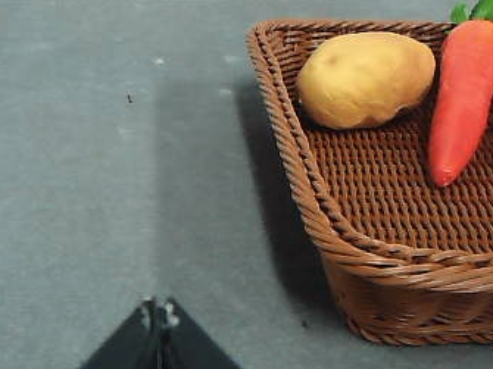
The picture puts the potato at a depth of 409 mm.
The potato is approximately 61 mm in width.
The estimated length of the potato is 87 mm.
